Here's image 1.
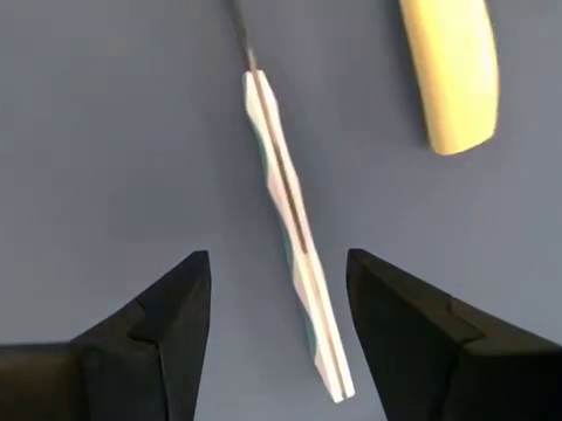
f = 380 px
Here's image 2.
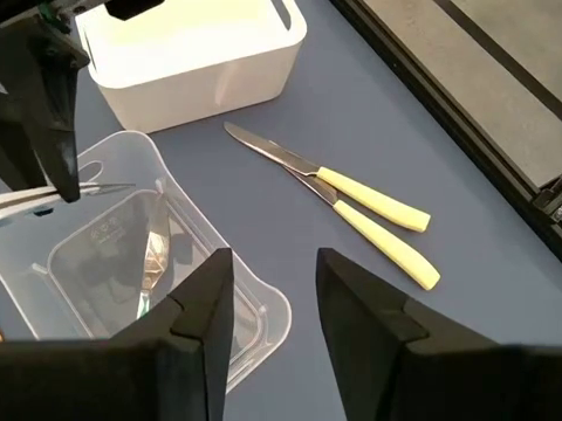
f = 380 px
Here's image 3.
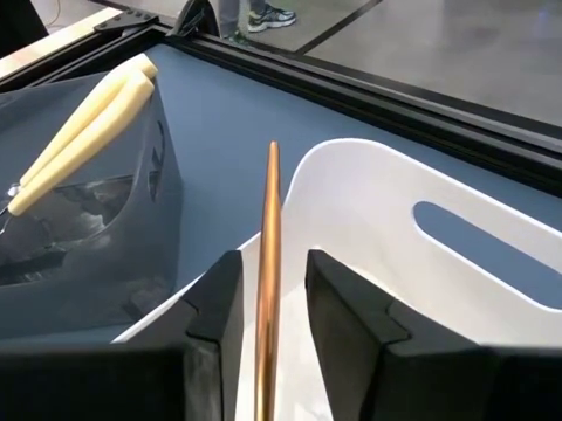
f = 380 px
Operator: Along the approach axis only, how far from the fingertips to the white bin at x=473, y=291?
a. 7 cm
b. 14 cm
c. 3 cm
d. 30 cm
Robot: c. 3 cm
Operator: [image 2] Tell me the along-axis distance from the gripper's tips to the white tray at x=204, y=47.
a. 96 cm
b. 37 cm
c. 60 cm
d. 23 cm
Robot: b. 37 cm
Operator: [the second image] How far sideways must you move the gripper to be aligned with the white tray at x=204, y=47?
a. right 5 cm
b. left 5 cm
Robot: b. left 5 cm
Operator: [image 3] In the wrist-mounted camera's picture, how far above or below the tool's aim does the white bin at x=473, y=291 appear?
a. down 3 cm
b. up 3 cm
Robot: a. down 3 cm
